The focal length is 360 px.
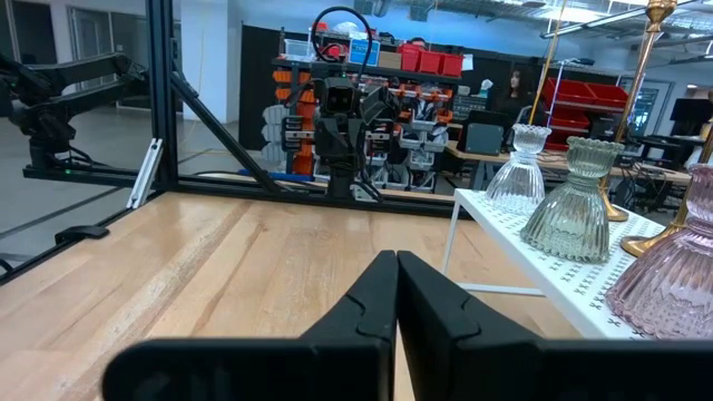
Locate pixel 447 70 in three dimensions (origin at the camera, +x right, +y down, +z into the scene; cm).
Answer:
(55.5, -82.7, 224.6)

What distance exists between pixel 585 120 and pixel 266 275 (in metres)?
5.315

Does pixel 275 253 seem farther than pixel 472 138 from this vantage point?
No

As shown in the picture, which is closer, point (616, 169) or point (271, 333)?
point (271, 333)

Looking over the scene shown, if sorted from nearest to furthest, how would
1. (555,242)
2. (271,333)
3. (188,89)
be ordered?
1. (555,242)
2. (271,333)
3. (188,89)

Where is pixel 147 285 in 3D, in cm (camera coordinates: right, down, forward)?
(-24.8, 9.7, 42.1)

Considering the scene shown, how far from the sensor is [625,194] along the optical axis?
8.951 ft

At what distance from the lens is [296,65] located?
268.0 cm

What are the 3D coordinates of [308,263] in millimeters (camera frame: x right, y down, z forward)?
(-72, 87, 518)

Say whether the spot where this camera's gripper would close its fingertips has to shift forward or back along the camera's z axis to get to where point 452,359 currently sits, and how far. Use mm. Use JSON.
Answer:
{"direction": "back", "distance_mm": 50}

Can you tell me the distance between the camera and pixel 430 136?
7.692 ft

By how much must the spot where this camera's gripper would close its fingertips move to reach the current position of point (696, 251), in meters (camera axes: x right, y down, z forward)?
(0.168, 0.007, 0.080)

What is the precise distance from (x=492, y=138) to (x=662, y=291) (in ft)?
7.346

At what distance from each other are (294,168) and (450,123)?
118.8 cm

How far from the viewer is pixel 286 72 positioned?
2.739m

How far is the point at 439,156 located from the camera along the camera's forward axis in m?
2.398

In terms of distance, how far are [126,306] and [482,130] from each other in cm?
221.5

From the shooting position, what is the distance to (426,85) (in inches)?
89.87

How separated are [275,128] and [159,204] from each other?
86.67 inches

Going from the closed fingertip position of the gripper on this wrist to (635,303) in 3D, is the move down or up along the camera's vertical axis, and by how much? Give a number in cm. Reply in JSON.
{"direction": "down", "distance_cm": 3.8}

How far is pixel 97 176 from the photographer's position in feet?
2.428

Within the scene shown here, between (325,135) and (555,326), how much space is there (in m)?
0.422

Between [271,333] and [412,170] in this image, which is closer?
[271,333]

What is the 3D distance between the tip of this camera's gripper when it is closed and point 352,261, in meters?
0.434

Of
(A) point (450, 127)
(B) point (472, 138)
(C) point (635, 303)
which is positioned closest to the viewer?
(C) point (635, 303)

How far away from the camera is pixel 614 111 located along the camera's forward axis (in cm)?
458.3

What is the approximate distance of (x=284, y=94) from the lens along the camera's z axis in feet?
9.159
